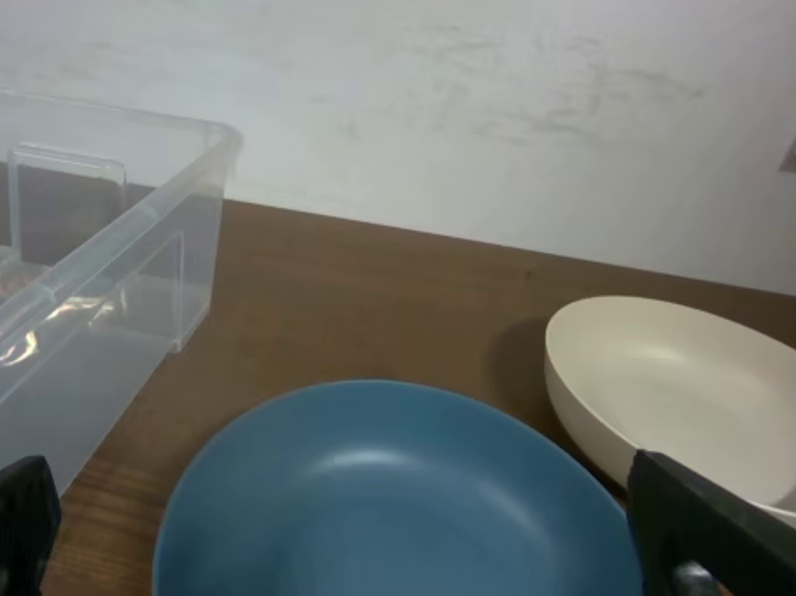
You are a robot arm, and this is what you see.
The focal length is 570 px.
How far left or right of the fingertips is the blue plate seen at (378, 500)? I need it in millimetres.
26 right
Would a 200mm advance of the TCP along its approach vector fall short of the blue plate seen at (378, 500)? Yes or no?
no
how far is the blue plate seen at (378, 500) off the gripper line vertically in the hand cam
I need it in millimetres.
163 down
